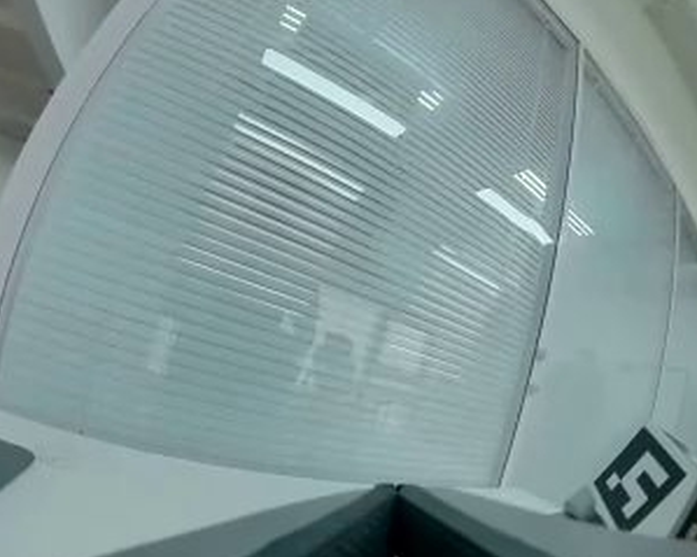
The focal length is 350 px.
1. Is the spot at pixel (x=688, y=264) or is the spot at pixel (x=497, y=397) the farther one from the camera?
spot at pixel (x=688, y=264)
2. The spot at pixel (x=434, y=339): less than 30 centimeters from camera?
No
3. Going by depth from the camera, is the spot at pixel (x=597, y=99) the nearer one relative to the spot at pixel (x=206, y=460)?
No
